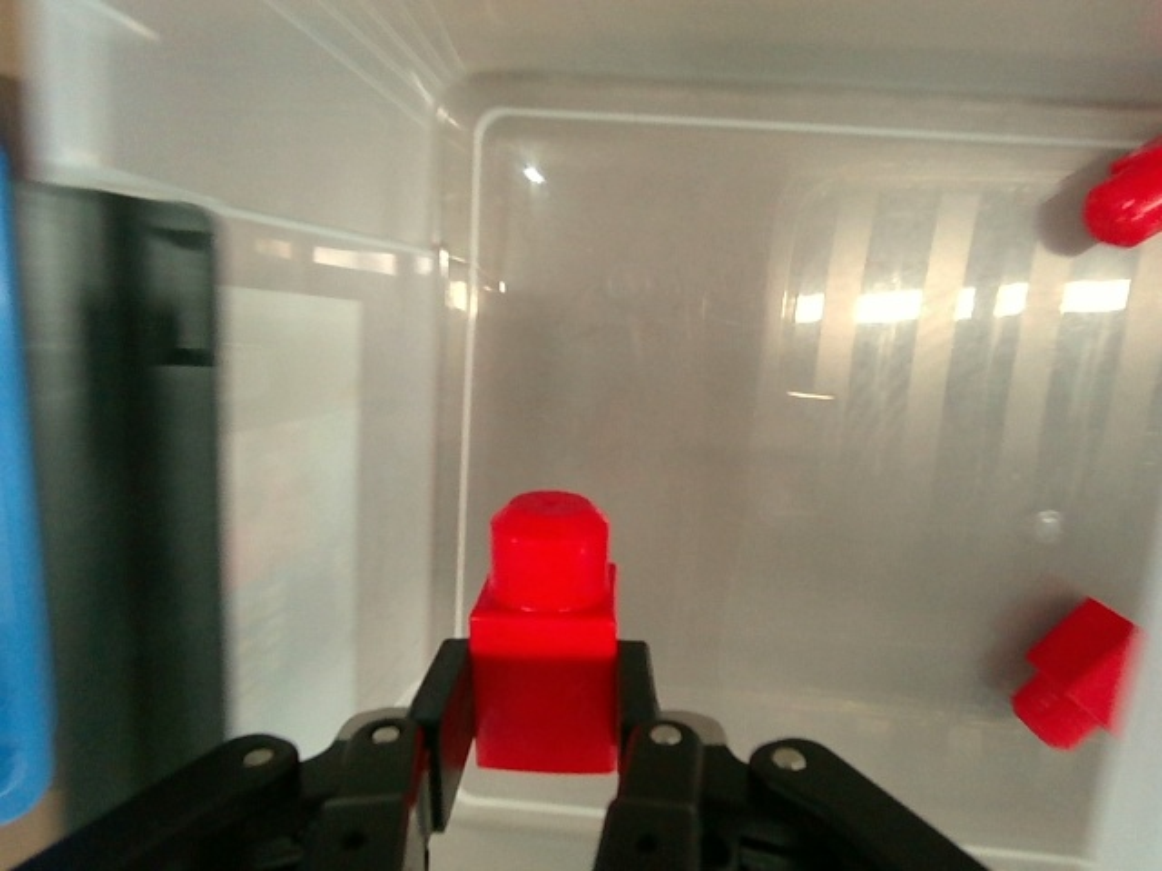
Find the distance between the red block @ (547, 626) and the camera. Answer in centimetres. About 14.6cm.
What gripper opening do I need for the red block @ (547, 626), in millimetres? About 31mm.
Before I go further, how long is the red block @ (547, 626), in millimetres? About 61mm.
